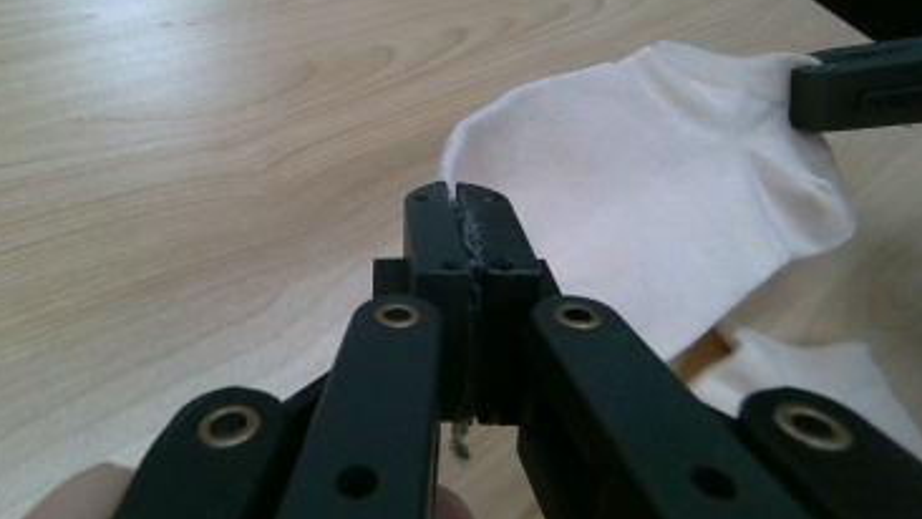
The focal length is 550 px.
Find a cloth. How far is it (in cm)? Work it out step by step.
Location: (671, 190)
Opposite edges: (594, 67), (745, 292)
Apparent size = √((745 - 594)² + (292 - 67)²) = 271 px
Actual size ≈ 8.4 cm
Distance from the camera = focal length · actual size / apparent size = 550 · 8.4 / 271 = 17.0 cm
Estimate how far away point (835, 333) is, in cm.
22.3
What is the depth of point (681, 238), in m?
0.166
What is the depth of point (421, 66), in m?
0.260
